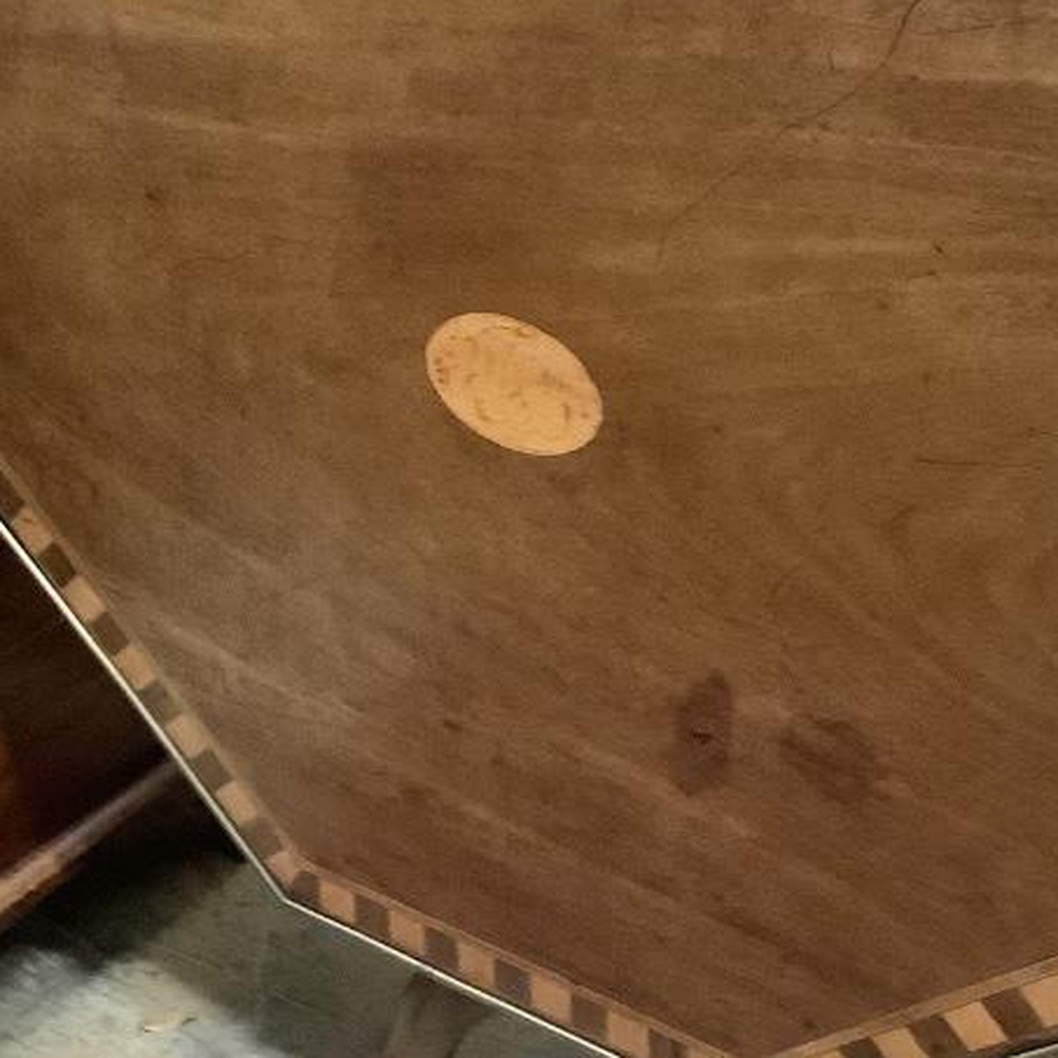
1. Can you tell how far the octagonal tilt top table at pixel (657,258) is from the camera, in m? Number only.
1.96
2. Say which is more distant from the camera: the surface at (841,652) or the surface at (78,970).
surface at (78,970)
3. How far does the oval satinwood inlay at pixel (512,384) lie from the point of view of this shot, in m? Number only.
2.06
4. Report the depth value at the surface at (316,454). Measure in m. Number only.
2.18
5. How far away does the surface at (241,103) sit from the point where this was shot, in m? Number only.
2.07
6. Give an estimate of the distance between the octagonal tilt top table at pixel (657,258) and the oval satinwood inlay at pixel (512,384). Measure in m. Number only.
0.16
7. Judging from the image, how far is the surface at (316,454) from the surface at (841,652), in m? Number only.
0.41
